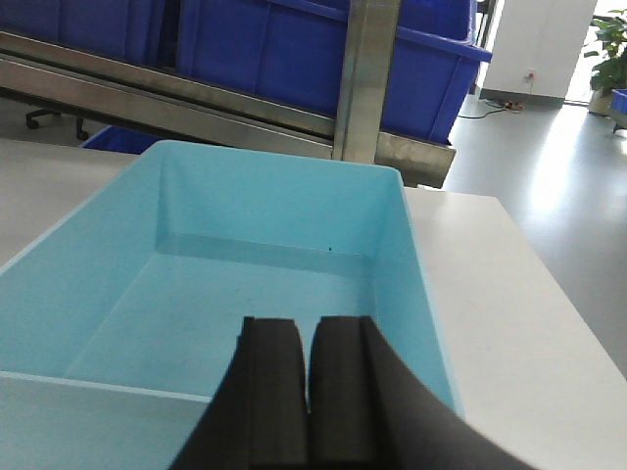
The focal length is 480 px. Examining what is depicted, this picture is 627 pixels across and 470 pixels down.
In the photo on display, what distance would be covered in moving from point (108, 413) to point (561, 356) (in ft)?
1.233

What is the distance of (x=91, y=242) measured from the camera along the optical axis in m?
0.362

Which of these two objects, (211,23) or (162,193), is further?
(211,23)

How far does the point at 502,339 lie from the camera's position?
0.444 m

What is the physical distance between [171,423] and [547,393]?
12.04 inches

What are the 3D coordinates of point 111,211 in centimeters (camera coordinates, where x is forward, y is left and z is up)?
(38.8, 16.0, 0.6)

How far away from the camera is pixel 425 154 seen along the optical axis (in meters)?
0.717

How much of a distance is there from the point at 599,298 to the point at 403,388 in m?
2.149

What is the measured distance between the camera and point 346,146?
695 mm

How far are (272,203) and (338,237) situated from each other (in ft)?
0.258

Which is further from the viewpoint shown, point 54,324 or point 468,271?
point 468,271

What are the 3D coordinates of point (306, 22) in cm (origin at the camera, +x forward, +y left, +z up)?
(70.8, 0.8, 28.9)

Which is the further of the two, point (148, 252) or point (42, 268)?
point (148, 252)

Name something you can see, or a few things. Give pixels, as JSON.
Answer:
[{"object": "floor", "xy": [558, 147]}]

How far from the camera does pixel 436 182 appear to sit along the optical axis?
0.733 m

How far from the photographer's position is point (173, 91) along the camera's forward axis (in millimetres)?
764

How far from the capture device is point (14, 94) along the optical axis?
74.6cm

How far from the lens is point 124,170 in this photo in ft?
1.355
